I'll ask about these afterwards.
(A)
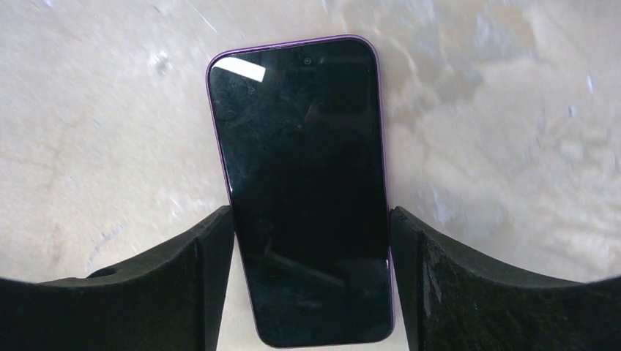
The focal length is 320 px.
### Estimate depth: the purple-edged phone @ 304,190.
145 mm

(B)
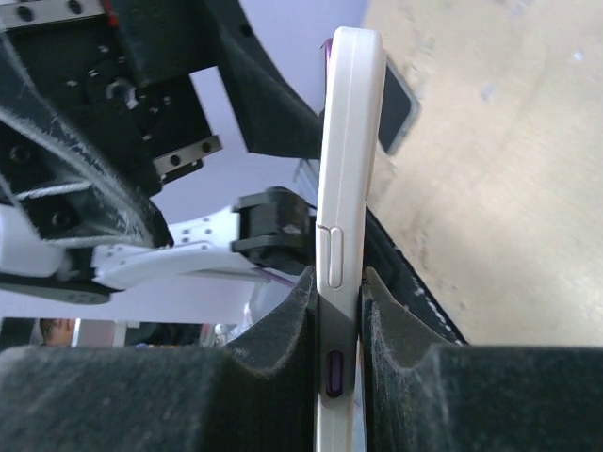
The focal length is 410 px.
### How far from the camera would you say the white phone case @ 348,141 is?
98 mm

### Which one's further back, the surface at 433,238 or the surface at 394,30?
the surface at 394,30

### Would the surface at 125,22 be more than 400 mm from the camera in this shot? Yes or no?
no

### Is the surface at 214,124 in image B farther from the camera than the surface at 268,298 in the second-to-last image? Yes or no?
yes

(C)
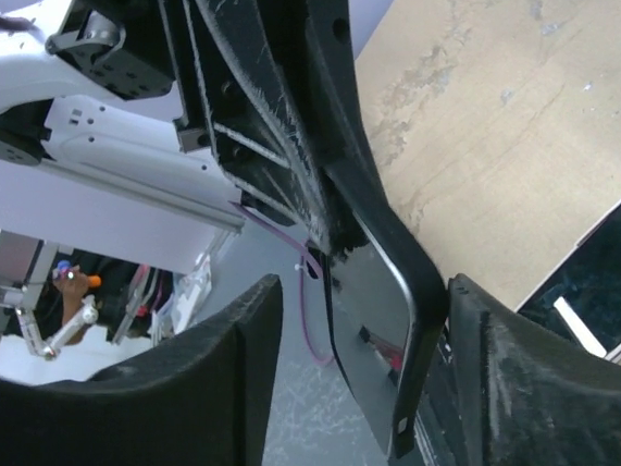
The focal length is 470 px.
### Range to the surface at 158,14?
283 mm

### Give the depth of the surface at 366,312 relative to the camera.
176 mm

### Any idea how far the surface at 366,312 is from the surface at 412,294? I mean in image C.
45 mm

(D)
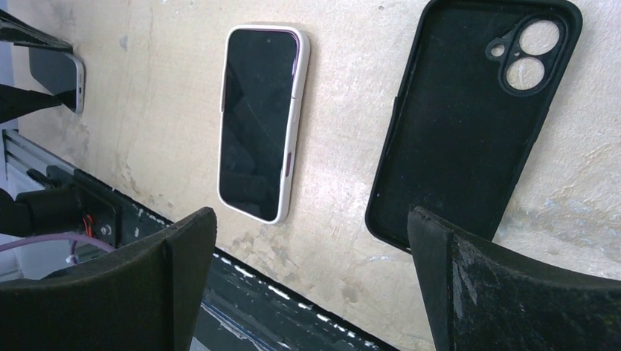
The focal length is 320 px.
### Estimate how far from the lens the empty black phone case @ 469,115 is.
181 mm

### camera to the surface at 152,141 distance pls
357 mm

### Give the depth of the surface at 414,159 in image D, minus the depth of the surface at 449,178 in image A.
54 mm

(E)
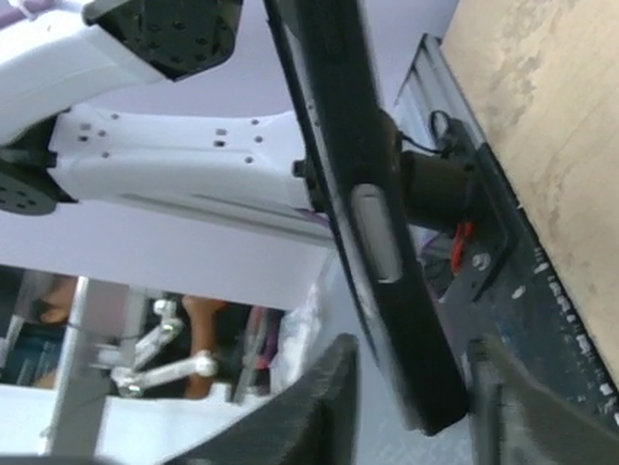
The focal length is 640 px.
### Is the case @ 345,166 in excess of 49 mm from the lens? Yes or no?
yes

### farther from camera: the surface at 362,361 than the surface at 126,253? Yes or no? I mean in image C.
no

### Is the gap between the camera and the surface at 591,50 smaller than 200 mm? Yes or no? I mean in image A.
yes

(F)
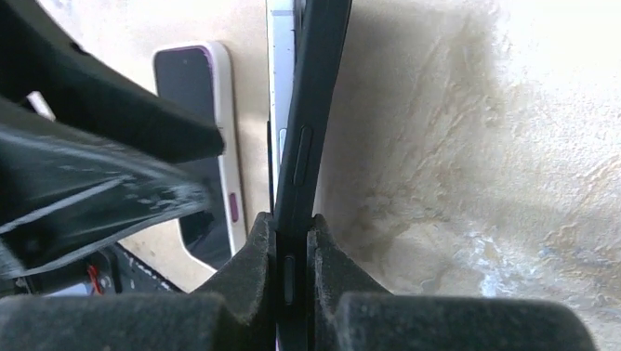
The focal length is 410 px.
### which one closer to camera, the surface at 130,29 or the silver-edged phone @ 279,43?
the silver-edged phone @ 279,43

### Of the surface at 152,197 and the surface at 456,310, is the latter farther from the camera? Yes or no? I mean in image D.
no

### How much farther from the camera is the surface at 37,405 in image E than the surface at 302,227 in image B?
2891 mm

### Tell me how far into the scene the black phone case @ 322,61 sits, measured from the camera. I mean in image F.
108 mm

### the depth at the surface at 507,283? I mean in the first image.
61 mm

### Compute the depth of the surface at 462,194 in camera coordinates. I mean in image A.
149 mm

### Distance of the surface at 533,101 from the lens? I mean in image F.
129 mm

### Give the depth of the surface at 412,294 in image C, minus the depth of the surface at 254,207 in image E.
-752 mm

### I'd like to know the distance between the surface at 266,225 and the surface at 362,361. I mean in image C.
606 mm

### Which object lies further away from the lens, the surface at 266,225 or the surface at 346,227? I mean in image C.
the surface at 266,225

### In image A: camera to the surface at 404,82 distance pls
137 mm

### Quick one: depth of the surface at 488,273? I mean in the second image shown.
315 mm

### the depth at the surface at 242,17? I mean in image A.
131 mm

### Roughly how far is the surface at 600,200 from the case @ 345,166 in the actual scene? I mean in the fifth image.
313 mm

